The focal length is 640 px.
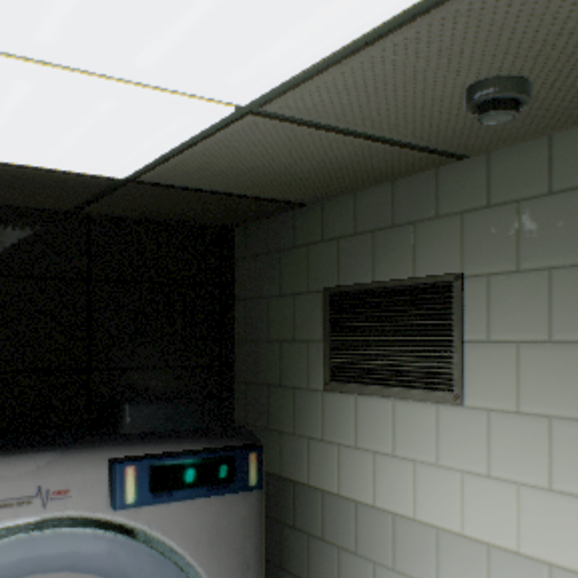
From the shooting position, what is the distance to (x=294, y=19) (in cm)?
142

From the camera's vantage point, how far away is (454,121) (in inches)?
82.2

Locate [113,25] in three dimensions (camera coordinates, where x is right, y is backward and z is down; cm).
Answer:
(-39, -143, -57)

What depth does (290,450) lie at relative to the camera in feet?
11.2

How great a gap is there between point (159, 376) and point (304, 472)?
3.29 ft

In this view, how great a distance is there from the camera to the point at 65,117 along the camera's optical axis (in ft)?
6.54

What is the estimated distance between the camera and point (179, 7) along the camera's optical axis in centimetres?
136

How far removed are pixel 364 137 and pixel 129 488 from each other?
1605 millimetres

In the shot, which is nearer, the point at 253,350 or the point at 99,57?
the point at 99,57

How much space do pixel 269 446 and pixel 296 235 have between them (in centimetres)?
119

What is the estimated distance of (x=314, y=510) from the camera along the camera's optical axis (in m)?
3.22

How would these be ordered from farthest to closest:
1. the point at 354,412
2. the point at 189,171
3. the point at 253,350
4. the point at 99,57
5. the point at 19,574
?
the point at 253,350
the point at 354,412
the point at 189,171
the point at 19,574
the point at 99,57

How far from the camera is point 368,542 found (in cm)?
288

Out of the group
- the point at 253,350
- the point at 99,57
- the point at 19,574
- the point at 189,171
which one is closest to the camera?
the point at 99,57

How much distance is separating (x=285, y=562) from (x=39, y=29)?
290 cm

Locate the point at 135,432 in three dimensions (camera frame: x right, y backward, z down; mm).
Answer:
(-681, -2759, 641)

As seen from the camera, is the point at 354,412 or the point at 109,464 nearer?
the point at 109,464

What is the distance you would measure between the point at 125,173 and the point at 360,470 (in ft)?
5.53

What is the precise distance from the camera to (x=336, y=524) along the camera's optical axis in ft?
10.1

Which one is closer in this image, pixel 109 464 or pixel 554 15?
pixel 554 15

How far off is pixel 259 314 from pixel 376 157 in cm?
149

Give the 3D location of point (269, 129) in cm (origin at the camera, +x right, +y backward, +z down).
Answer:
(-7, -214, -51)

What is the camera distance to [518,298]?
2.32m
